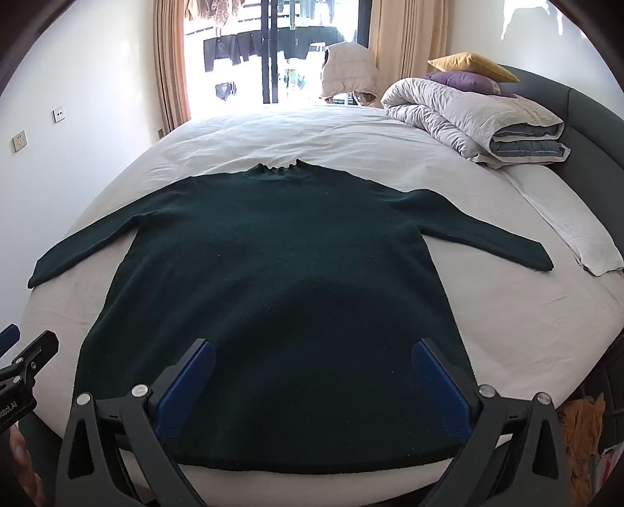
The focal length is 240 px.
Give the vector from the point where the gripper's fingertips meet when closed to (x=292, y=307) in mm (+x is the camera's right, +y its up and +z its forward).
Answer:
(-22, -2, 116)

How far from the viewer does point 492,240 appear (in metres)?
0.364

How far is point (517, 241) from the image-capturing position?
1.224ft

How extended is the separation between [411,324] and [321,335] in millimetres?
102

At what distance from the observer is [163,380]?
0.070 metres

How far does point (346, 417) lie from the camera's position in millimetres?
178

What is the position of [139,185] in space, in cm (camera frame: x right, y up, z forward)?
(-45.4, 22.3, 47.6)

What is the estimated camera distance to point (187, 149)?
25.09 inches

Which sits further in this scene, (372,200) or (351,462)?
(372,200)

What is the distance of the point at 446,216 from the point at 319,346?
0.343 m

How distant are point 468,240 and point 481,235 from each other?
2.15 inches

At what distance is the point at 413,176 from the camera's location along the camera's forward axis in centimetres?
53.5

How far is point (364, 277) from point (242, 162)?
0.447 m

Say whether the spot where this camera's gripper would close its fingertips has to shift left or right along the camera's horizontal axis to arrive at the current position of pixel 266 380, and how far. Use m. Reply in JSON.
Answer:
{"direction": "left", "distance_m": 0.043}

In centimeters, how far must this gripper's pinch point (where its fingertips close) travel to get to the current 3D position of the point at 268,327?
11.1

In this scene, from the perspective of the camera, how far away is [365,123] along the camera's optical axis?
3.028ft

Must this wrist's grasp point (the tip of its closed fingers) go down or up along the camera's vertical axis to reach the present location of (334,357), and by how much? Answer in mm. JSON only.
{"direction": "down", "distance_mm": 45}

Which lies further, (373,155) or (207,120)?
(207,120)

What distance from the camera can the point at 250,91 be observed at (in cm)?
270.4

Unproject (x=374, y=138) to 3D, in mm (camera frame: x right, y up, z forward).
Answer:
(221, 469, 740)

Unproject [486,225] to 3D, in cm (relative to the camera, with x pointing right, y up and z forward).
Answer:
(36.5, 9.4, 39.9)

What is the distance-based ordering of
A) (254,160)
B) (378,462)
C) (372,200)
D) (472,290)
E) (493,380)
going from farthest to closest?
1. (254,160)
2. (372,200)
3. (472,290)
4. (493,380)
5. (378,462)

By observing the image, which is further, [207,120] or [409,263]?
[207,120]

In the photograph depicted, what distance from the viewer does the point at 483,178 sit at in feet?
2.028

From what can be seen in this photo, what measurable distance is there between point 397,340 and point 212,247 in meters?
0.263

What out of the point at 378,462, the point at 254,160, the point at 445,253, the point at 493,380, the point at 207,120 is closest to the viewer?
the point at 378,462

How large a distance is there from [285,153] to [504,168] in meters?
0.909
